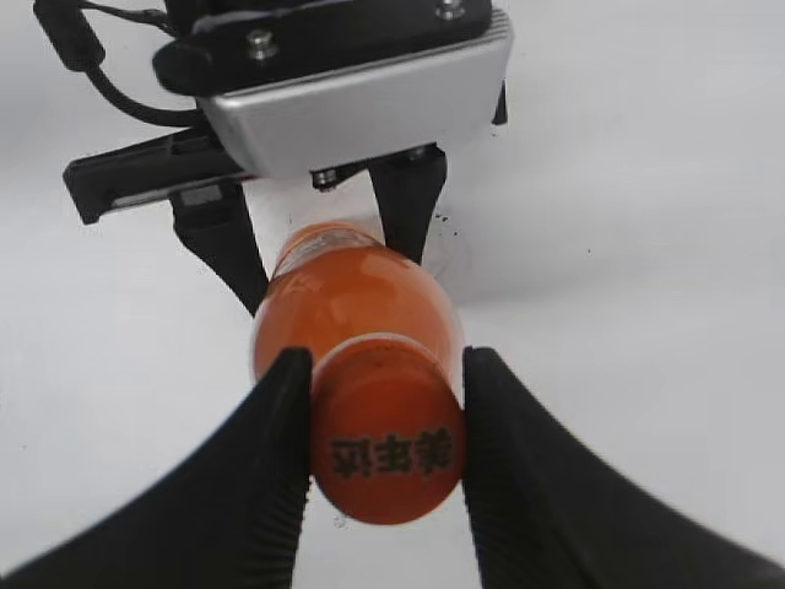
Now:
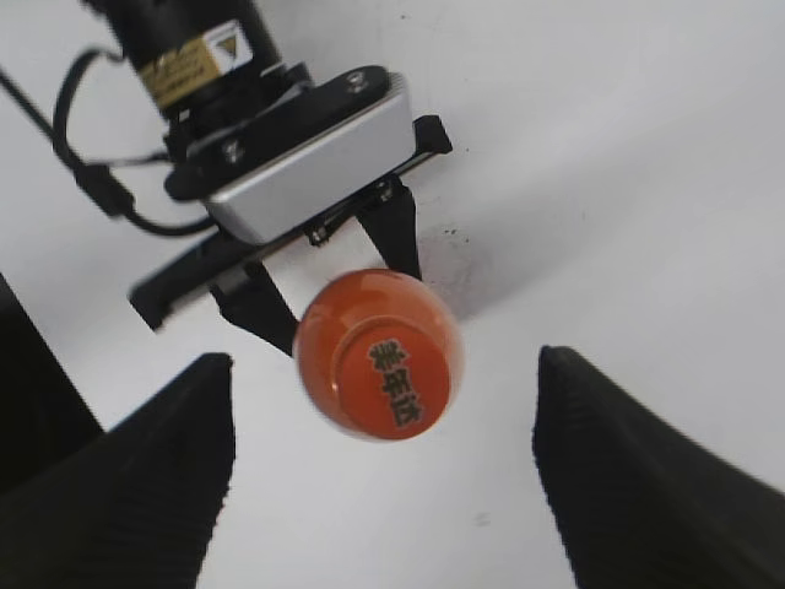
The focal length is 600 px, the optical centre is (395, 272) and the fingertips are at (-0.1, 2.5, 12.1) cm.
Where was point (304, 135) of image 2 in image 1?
[363, 56]
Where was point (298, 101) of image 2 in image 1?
[361, 5]
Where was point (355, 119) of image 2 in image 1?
[434, 55]
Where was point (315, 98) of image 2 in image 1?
[387, 10]
